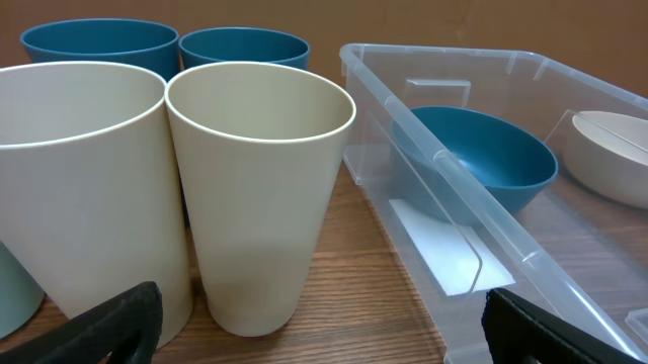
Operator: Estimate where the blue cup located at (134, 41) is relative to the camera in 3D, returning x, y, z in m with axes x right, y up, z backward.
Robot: [-0.146, 0.108, -0.249]
